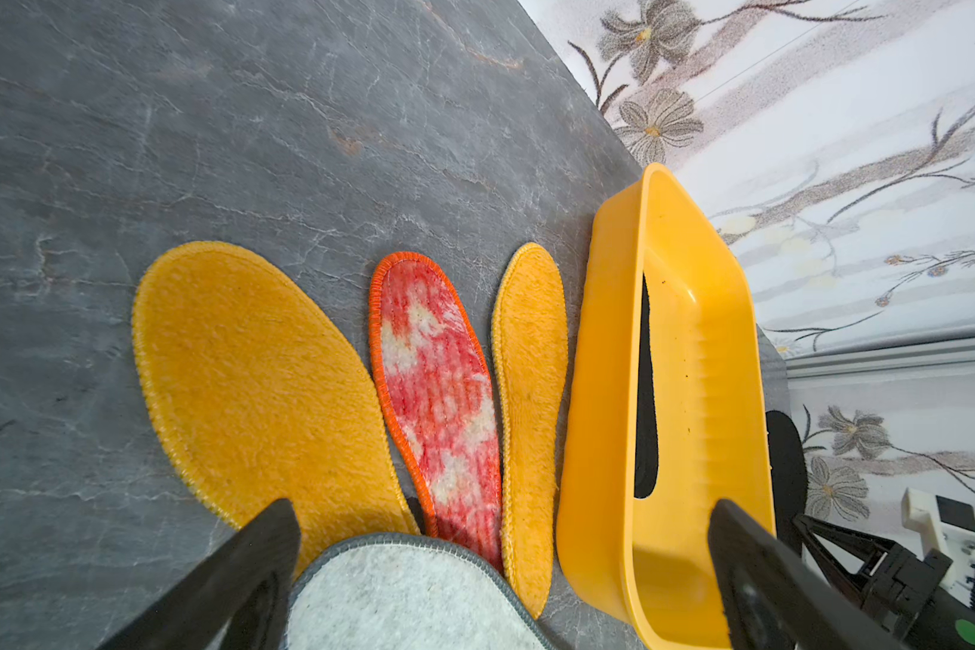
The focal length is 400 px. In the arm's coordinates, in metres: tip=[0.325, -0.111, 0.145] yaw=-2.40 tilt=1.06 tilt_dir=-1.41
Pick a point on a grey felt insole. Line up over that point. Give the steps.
Grey felt insole: at (408, 600)
Spot straight below the gripper: (316, 488)
Error right in the image ≈ 0.044 m
Error up in the image ≈ -0.046 m
Image right, in the arm's axes = (cos(yaw), sin(yaw)) = (cos(-2.40), sin(-2.40)) = (-0.737, -0.675)
Image up, in the arm's axes = (-sin(yaw), cos(yaw)) = (0.675, -0.737)
Move = error right × image right + error up × image up = 0.044 × (-0.737, -0.675) + (-0.046) × (0.675, -0.737) = (-0.063, 0.004) m
New position = tip + move = (0.325, -0.111) + (-0.063, 0.004) = (0.262, -0.107) m
Length of the move = √((-0.063)² + 0.004²) = 0.063 m
Lined up before moving (within 0.02 m)? 0.063 ≥ 0.02, so no
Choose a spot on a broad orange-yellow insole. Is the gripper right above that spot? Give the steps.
Broad orange-yellow insole: at (258, 375)
Spot straight below the gripper: (316, 488)
Error right in the image ≈ -0.030 m
Error up in the image ≈ 0.044 m
Image right, in the arm's axes = (cos(yaw), sin(yaw)) = (cos(-2.40), sin(-2.40)) = (-0.737, -0.675)
Image up, in the arm's axes = (-sin(yaw), cos(yaw)) = (0.675, -0.737)
Move = error right × image right + error up × image up = -0.030 × (-0.737, -0.675) + 0.044 × (0.675, -0.737) = (0.052, -0.012) m
New position = tip + move = (0.325, -0.111) + (0.052, -0.012) = (0.377, -0.123) m
Length of the move = √(0.052² + (-0.012)²) = 0.053 m
Lined up (within 0.02 m)? 0.053 ≥ 0.02, so no
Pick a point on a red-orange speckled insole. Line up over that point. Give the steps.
Red-orange speckled insole: at (439, 389)
Spot straight below the gripper: (316, 488)
Error right in the image ≈ 0.062 m
Error up in the image ≈ 0.046 m
Image right, in the arm's axes = (cos(yaw), sin(yaw)) = (cos(-2.40), sin(-2.40)) = (-0.737, -0.675)
Image up, in the arm's axes = (-sin(yaw), cos(yaw)) = (0.675, -0.737)
Move = error right × image right + error up × image up = 0.062 × (-0.737, -0.675) + 0.046 × (0.675, -0.737) = (-0.015, -0.076) m
New position = tip + move = (0.325, -0.111) + (-0.015, -0.076) = (0.310, -0.187) m
Length of the move = √((-0.015)² + (-0.076)²) = 0.077 m
Lined up before moving (within 0.02 m)? 0.077 ≥ 0.02, so no
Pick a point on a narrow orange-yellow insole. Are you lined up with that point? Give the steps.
Narrow orange-yellow insole: at (531, 375)
Spot straight below the gripper: (316, 488)
Error right in the image ≈ 0.137 m
Error up in the image ≈ 0.061 m
Image right, in the arm's axes = (cos(yaw), sin(yaw)) = (cos(-2.40), sin(-2.40)) = (-0.737, -0.675)
Image up, in the arm's axes = (-sin(yaw), cos(yaw)) = (0.675, -0.737)
Move = error right × image right + error up × image up = 0.137 × (-0.737, -0.675) + 0.061 × (0.675, -0.737) = (-0.060, -0.137) m
New position = tip + move = (0.325, -0.111) + (-0.060, -0.137) = (0.265, -0.248) m
Length of the move = √((-0.060)² + (-0.137)²) = 0.150 m
Lined up (within 0.02 m)? 0.150 ≥ 0.02, so no
